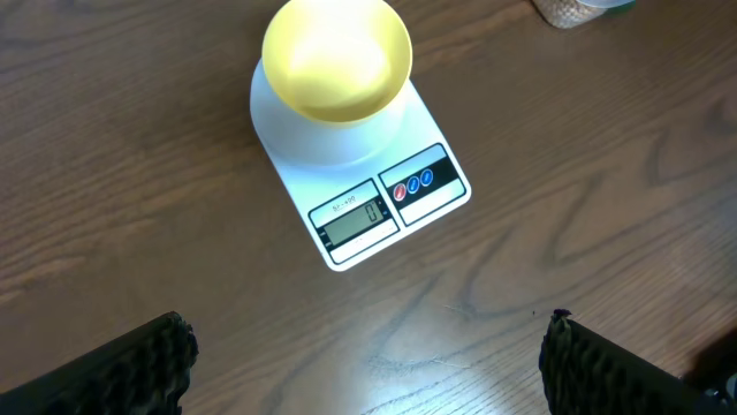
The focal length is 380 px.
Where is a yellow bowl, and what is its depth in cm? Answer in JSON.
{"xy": [336, 40], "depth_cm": 33.7}
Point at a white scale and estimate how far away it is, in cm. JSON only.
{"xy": [372, 174], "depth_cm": 34.4}
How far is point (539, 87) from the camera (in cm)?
38.7
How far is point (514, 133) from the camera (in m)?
0.378
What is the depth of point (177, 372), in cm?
9.4
